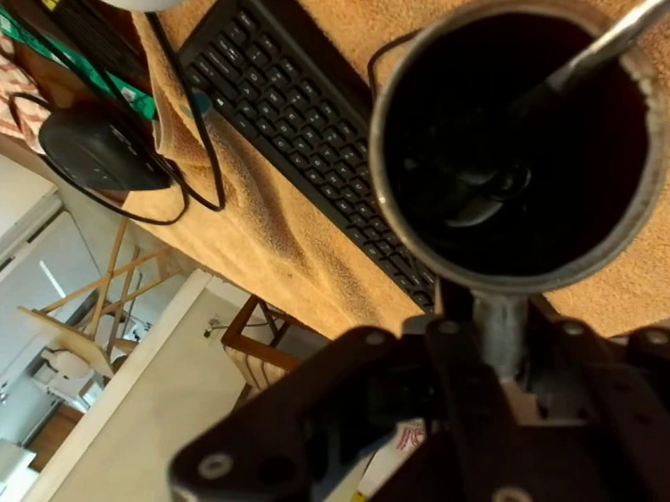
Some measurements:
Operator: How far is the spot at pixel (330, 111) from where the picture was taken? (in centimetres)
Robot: 35.9 centimetres
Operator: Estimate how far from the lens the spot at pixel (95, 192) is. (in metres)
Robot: 0.662 metres
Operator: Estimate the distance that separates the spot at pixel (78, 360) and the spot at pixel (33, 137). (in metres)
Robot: 1.818 metres
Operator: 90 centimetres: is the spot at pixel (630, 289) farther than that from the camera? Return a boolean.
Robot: false
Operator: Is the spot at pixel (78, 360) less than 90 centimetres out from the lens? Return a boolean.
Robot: false
